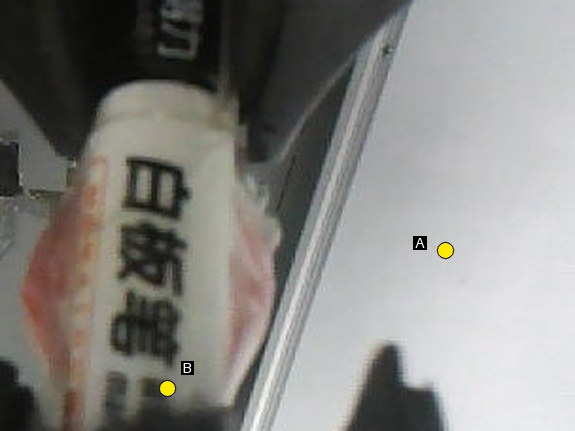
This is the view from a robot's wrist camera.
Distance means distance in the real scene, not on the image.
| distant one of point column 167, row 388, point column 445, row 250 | point column 445, row 250 |
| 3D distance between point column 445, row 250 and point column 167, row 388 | 12.5 inches |
